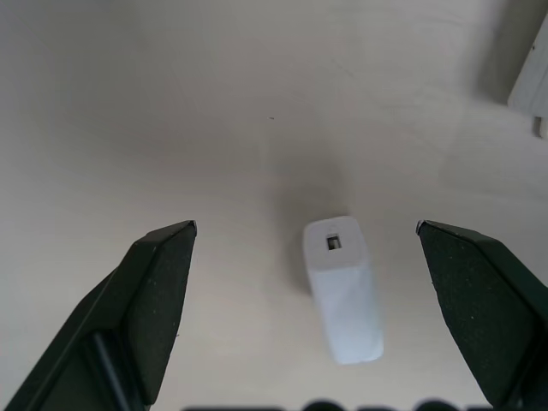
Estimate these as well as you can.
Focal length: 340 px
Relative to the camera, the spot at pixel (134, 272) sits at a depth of 7 cm.
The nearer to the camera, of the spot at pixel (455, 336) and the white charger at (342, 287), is the spot at pixel (455, 336).
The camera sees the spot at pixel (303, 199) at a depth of 14 cm.
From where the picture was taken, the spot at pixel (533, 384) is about 6 cm away.
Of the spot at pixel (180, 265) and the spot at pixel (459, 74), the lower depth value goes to the spot at pixel (180, 265).
